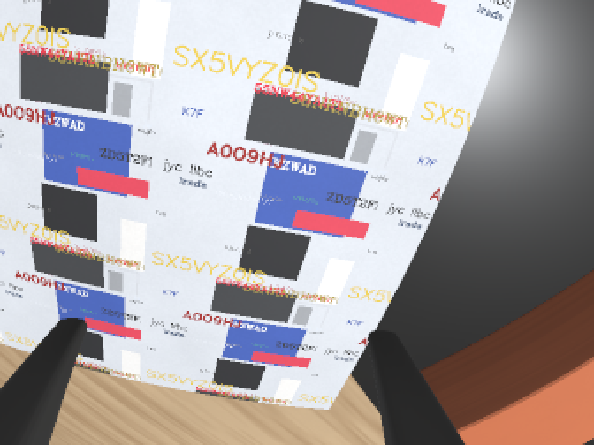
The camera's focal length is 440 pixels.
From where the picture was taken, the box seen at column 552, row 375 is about 11.4 cm away.
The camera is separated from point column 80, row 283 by 12.0 cm.
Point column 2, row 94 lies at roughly 8.6 cm from the camera.
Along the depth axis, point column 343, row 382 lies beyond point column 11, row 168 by 5.2 cm.
